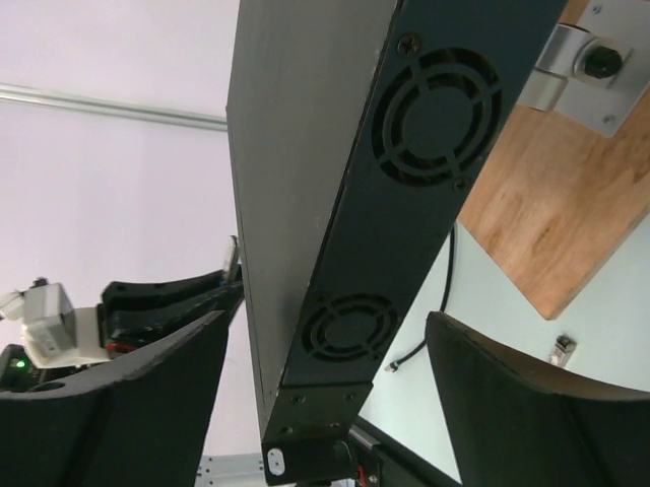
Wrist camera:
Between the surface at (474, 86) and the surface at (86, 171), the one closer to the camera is the surface at (474, 86).
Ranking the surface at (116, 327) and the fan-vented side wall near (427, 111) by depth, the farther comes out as the surface at (116, 327).
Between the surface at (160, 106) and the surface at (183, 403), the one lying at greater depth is the surface at (160, 106).
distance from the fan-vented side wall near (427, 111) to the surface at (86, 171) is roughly 97.8 centimeters
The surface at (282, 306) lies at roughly 16.1 centimeters from the camera.
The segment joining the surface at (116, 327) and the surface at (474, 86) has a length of 32.1 centimeters.
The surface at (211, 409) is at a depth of 12.4 centimeters.
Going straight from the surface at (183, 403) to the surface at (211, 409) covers 2.4 centimeters.
